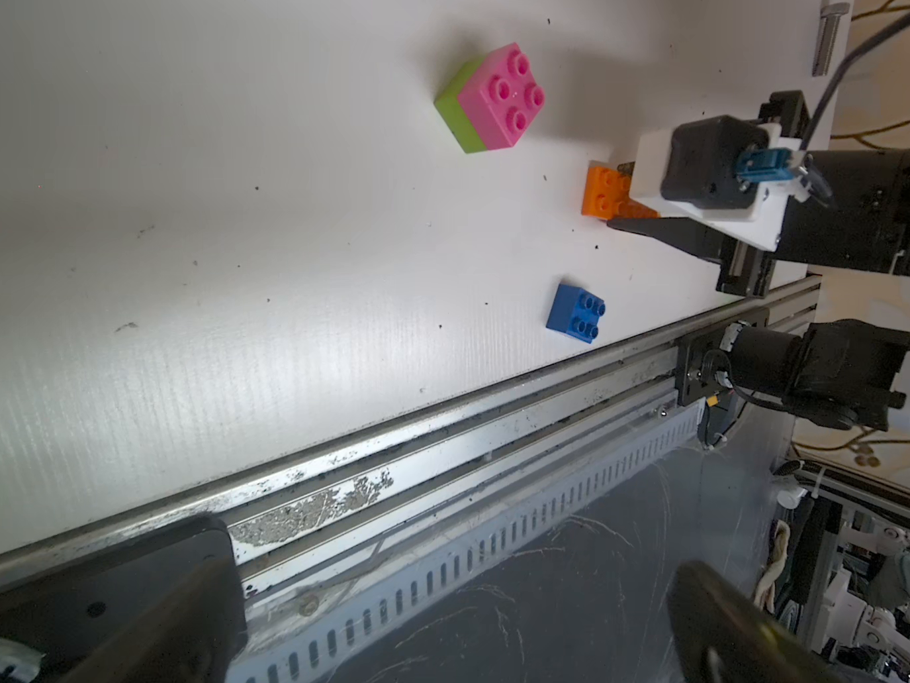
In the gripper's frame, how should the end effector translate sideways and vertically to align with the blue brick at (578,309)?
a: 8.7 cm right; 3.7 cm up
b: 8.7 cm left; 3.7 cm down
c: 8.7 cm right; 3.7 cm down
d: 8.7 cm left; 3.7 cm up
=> c
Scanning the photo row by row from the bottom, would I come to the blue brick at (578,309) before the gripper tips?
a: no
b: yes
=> a
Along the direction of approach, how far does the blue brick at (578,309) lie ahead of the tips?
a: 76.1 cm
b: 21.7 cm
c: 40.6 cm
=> b
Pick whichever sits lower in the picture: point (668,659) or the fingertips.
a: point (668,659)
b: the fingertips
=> a
